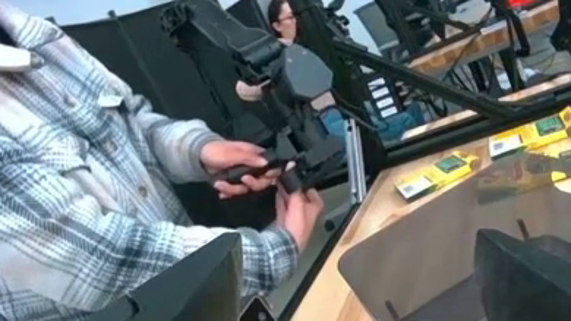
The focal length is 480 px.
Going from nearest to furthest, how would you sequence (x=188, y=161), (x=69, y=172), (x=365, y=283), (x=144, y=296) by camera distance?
(x=144, y=296) → (x=365, y=283) → (x=69, y=172) → (x=188, y=161)

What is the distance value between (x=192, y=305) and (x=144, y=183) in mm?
716

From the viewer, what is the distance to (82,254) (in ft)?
1.65

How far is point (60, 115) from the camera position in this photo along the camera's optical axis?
68.1 centimetres

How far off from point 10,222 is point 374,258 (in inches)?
14.25

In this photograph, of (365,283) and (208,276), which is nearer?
(208,276)

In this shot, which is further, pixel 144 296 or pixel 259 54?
pixel 259 54

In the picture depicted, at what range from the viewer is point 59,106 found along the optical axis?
2.260 ft

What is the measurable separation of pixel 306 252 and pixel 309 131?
0.540ft

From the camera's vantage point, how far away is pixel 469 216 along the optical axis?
398 mm

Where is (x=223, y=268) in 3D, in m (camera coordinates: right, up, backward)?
(-0.011, -0.019, -0.084)

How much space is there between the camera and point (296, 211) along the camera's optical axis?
0.62 meters

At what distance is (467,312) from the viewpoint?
36.8 centimetres

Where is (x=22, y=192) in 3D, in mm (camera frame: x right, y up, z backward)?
(-267, -34, -506)

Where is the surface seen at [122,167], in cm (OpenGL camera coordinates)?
(-23.9, -1.2, -72.3)

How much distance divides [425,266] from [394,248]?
0.114 ft

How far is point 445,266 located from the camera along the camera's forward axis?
1.321ft

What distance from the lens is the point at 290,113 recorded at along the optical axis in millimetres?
640

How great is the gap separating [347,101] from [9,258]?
0.50m

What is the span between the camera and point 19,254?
1.598ft

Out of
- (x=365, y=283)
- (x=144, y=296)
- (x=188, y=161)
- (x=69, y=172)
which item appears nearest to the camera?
(x=144, y=296)

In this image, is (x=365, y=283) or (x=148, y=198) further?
(x=148, y=198)

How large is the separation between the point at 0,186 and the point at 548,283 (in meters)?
0.54
